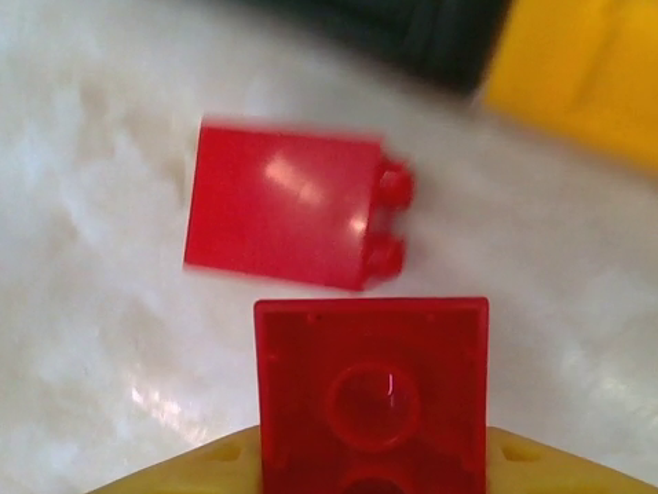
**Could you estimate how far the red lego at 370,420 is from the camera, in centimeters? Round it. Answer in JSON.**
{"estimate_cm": 7}

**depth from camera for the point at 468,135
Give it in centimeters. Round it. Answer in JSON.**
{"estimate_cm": 13}

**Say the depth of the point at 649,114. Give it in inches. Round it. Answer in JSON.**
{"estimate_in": 3}

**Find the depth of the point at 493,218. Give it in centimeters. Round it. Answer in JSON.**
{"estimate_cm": 13}

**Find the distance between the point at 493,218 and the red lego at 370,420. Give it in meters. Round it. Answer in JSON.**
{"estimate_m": 0.07}

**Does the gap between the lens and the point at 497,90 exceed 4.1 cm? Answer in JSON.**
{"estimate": true}

